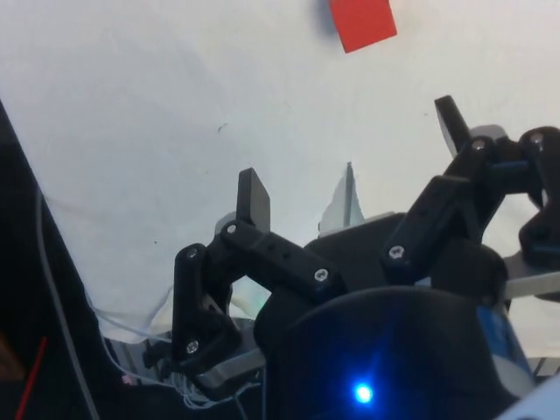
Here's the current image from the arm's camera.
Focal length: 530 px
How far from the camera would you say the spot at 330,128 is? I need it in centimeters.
~59.9 cm
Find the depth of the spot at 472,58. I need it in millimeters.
~542 mm
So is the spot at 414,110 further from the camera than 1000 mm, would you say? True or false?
false
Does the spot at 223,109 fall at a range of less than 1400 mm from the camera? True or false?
true
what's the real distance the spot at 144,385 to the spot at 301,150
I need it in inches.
~24.3 in
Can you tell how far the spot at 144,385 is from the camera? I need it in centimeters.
~100.6 cm
